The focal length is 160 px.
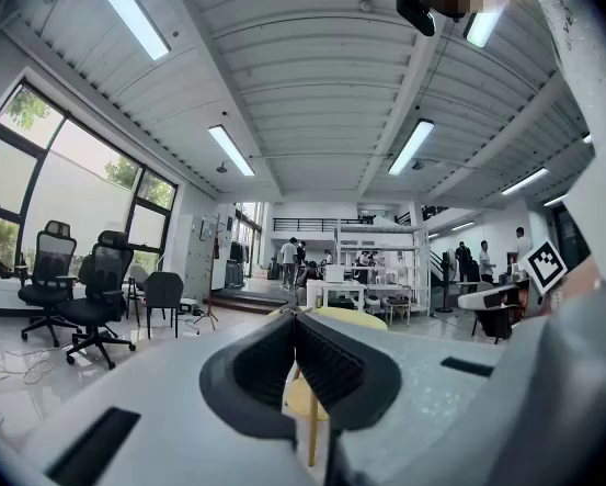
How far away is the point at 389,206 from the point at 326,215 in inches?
82.53

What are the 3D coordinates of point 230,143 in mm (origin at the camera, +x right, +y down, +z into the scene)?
(-929, -1298, 1816)

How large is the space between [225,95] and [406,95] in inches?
75.22

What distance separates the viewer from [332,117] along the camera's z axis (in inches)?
71.48

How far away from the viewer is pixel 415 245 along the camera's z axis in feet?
11.310

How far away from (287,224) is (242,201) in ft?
4.914

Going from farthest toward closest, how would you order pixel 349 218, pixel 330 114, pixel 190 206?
pixel 349 218 → pixel 190 206 → pixel 330 114

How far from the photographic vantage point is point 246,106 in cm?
159.9

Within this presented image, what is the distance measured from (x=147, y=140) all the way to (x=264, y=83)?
84.67 inches

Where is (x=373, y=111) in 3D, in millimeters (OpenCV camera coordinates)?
(904, -1617, 1642)

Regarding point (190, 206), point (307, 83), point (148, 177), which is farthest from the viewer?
point (190, 206)

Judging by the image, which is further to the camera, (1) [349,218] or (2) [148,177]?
(1) [349,218]

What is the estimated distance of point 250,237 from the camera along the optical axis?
4646mm

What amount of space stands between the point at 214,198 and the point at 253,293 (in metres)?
2.652

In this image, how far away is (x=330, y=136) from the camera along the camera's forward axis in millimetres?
2171

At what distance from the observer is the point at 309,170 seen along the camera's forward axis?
122.99 inches

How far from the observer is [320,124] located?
194.2 cm

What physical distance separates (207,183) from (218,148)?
1.488m

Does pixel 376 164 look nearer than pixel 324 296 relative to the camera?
No

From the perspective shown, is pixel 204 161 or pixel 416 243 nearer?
pixel 204 161

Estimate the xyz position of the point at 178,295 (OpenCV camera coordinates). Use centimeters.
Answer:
(-136.8, 60.5, 151.5)

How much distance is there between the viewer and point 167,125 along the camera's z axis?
1.641 meters

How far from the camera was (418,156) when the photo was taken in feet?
7.761
